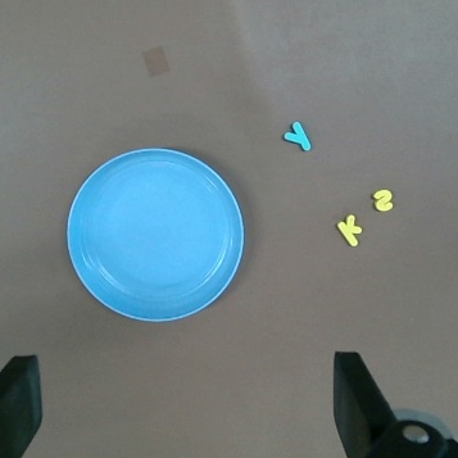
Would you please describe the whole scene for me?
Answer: A round blue plate rests on a plain grey-brown surface, with a few small letter- or number-shaped pieces in blue and yellow to its right. Dark gripper fingers are visible at the two bottom corners of the photo.
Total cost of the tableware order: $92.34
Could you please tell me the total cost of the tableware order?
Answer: The total cost of the tableware order is $92.34.
Along the approach direction, how far must the gripper still advance to reach the blue plate located at (155, 234), in mm? Number only.
Answer: 412
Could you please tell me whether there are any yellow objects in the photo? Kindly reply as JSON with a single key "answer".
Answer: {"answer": "yes"}
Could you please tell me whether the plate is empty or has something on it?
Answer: The plate is empty.
Gripper needs to go left or right to reach the blue plate located at (155, 234)?
Answer: left
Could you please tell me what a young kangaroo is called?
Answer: A joey
